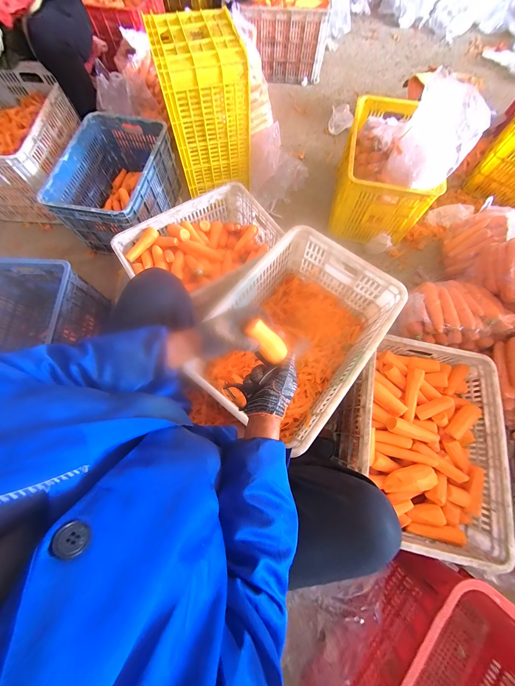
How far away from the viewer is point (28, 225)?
120.8cm

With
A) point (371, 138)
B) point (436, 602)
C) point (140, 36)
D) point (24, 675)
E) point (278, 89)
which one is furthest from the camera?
point (278, 89)

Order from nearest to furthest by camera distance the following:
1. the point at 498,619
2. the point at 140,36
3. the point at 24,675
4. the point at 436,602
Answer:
1. the point at 24,675
2. the point at 436,602
3. the point at 498,619
4. the point at 140,36

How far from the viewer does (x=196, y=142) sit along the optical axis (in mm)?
955

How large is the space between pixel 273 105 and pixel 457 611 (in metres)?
2.591

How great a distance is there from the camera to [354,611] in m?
0.585

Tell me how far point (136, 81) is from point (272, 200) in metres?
0.855

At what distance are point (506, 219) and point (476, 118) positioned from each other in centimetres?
40.8

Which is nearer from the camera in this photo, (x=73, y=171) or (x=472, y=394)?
(x=472, y=394)

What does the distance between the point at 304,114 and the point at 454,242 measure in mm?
1294

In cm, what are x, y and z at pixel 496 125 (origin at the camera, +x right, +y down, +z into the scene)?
(149.3, -136.3, 145.6)

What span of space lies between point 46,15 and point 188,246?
1209mm

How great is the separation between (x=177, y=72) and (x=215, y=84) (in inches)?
4.98

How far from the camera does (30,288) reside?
1.001 metres

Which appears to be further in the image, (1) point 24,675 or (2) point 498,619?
(2) point 498,619

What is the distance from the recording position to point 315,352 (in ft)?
2.821

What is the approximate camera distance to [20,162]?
928mm

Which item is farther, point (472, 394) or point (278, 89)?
point (278, 89)

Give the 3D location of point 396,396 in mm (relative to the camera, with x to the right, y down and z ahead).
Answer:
(420, 162, 702)

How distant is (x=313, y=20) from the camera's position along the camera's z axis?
1.409 metres

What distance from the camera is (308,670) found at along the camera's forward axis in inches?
23.45

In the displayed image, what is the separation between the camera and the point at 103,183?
1.188 m

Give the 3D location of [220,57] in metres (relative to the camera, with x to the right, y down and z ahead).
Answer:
(-0.123, -0.950, 0.775)
